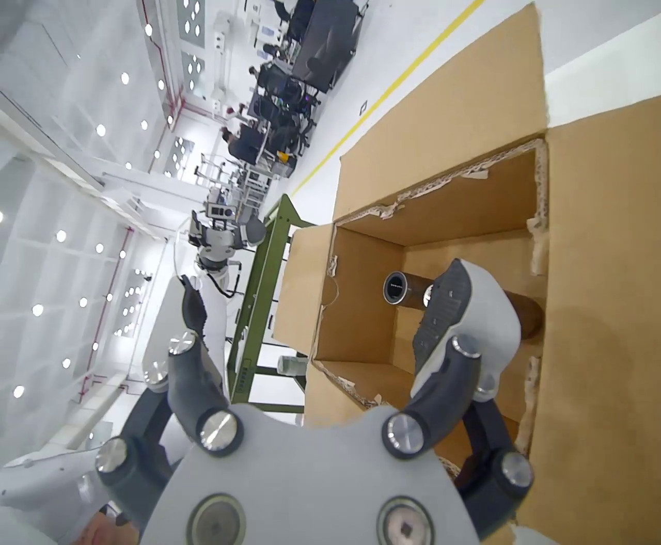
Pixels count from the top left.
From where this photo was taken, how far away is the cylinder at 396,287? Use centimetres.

38.8 centimetres.

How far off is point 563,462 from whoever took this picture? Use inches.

4.1 inches.

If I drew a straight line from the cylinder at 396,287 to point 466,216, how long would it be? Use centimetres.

15.1 centimetres.

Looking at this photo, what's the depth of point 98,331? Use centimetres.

578.7 centimetres.

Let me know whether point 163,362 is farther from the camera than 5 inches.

No.

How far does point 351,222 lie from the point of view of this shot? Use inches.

15.0 inches.

